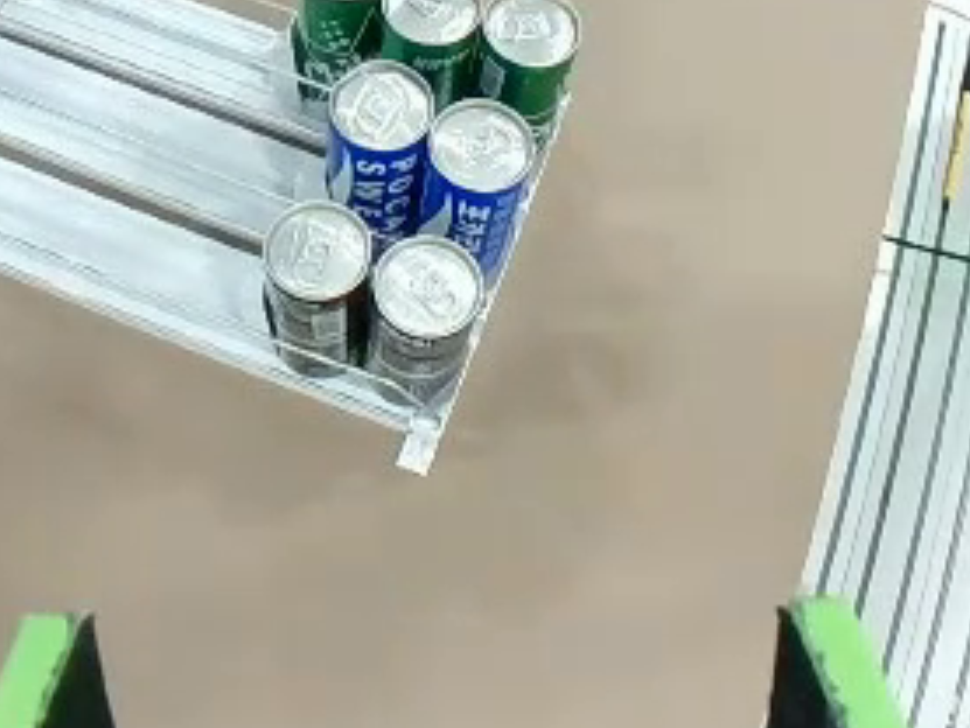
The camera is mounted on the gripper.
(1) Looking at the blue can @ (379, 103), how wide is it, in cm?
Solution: 4.5 centimeters.
